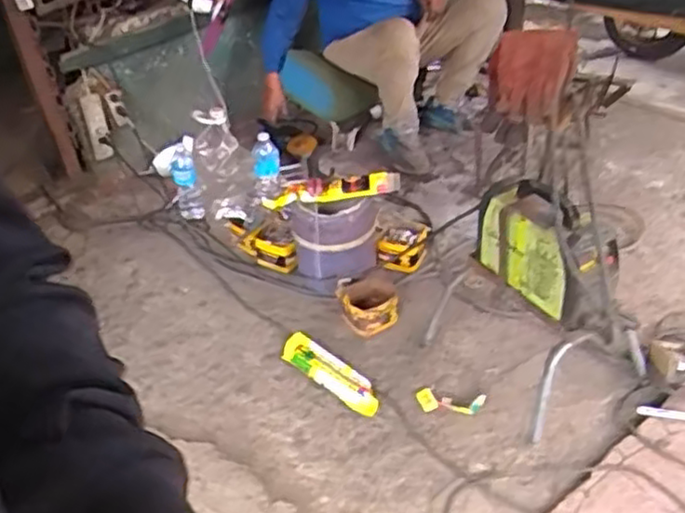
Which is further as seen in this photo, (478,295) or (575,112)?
(478,295)

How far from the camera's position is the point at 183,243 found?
7.102ft

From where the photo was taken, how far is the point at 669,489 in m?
1.44

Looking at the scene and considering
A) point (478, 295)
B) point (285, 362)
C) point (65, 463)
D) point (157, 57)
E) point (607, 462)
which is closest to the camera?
point (65, 463)

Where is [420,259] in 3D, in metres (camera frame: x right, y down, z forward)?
(0.221, 0.009, 2.022)

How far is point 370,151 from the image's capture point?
249.9 cm

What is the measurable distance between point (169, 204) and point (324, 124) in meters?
0.61

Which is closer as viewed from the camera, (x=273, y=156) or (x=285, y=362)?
(x=285, y=362)

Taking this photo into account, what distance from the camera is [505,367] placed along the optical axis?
176.3cm

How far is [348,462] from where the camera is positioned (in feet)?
5.01

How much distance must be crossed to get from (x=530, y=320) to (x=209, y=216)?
3.238ft

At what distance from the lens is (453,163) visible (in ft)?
8.55

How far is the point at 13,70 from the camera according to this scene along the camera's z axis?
81.44 inches

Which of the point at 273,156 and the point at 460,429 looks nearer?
the point at 460,429

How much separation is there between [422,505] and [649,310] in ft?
3.07

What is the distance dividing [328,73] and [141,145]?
65.0cm

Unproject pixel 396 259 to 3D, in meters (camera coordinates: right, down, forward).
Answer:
(0.153, 0.009, 2.026)

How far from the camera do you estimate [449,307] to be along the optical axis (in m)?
1.94

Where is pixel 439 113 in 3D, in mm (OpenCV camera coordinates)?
(362, -531, 2645)

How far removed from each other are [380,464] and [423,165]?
1.19 metres

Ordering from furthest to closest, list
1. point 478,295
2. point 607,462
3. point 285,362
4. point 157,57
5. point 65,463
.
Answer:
point 157,57 → point 478,295 → point 285,362 → point 607,462 → point 65,463

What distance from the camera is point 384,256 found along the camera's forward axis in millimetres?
2036

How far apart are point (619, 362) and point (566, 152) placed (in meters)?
1.26
